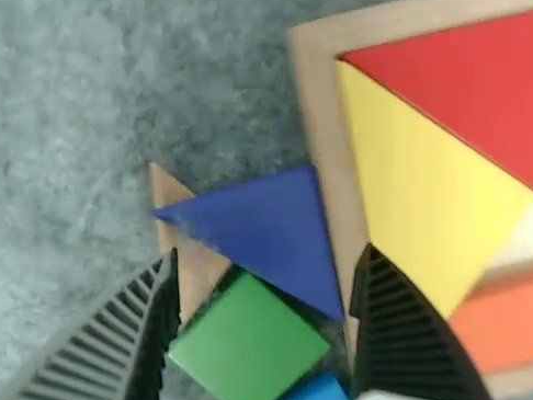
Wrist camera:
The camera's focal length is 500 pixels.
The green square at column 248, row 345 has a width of 3.5 centimetres.
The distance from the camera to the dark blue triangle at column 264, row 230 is 14.0 centimetres.
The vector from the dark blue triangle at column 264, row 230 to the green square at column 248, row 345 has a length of 3.4 centimetres.
